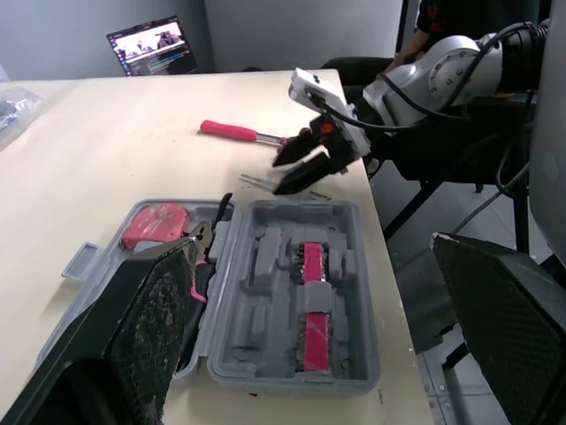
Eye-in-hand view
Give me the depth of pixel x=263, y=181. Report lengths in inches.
16.9

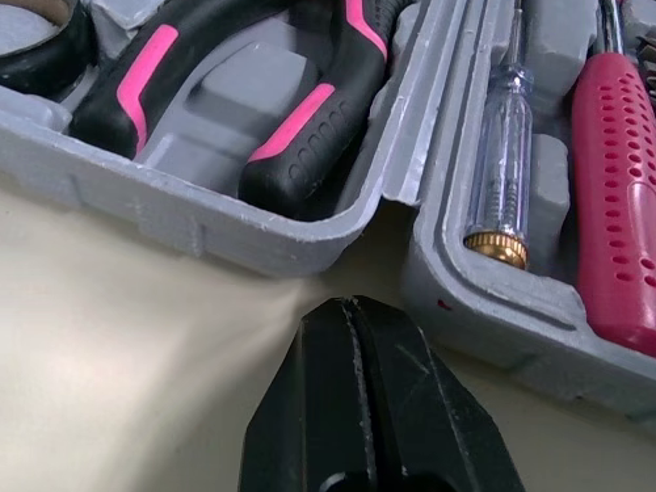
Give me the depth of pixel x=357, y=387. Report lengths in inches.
2.6

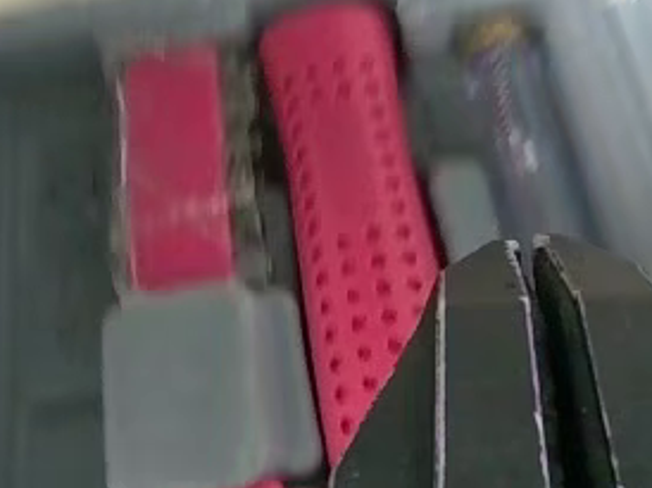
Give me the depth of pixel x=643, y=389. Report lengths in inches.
2.5

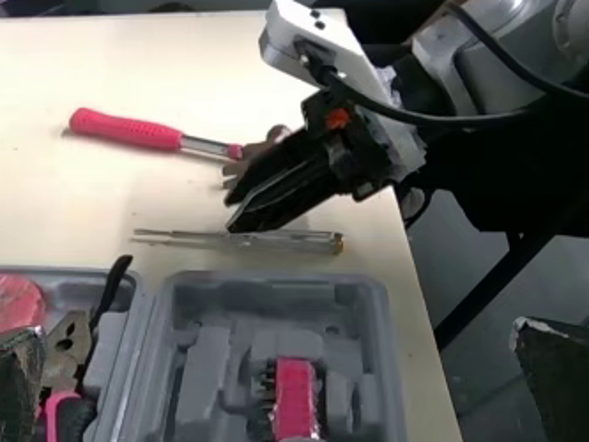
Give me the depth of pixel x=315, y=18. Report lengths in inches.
13.8

